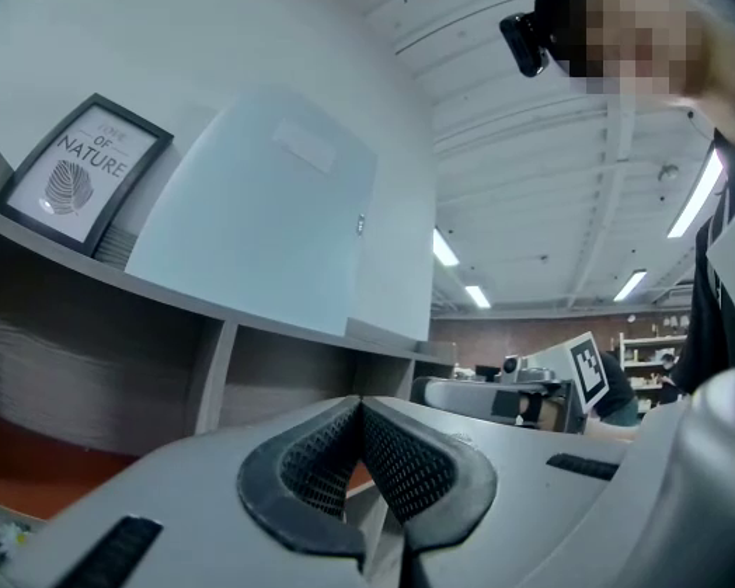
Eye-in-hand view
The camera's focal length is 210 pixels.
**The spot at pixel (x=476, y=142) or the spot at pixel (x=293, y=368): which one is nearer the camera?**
In the depth comparison of the spot at pixel (x=476, y=142) and the spot at pixel (x=293, y=368), the closer one is the spot at pixel (x=293, y=368).

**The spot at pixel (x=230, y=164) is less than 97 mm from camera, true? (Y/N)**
N

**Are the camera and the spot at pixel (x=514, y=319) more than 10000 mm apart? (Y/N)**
N

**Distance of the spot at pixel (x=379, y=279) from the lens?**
The distance between the camera and the spot at pixel (x=379, y=279) comes out to 532 mm.

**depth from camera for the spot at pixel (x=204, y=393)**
In camera coordinates, the spot at pixel (x=204, y=393) has a depth of 143 mm.

